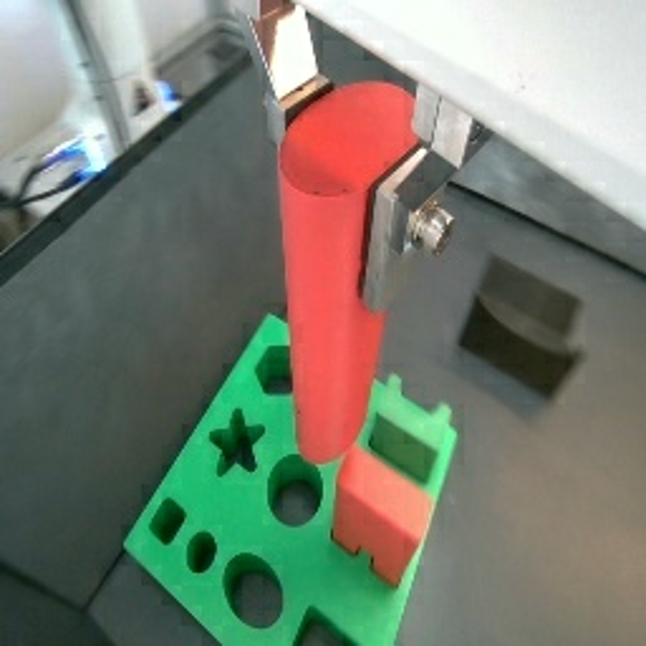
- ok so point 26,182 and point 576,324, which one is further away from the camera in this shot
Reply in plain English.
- It's point 26,182.
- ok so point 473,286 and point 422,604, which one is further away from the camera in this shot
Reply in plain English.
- It's point 473,286.
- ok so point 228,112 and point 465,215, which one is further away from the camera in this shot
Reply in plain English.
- It's point 465,215.
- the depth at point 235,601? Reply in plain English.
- It's roughly 36.8 centimeters from the lens.
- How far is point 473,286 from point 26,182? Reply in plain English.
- Somewhere around 68.2 centimeters.
